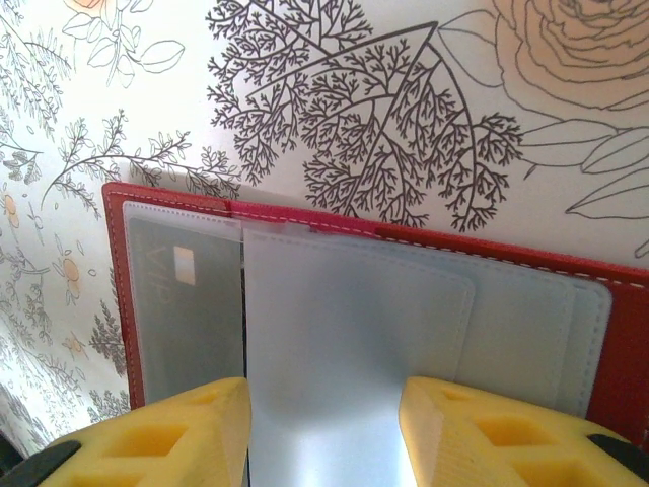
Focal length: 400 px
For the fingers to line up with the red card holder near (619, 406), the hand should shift 0.049 m right.
